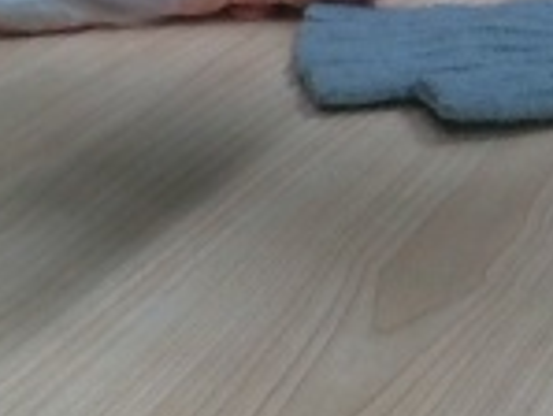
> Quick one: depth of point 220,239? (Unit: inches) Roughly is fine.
9
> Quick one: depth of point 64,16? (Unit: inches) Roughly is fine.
14
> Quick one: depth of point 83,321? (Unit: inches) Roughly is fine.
8
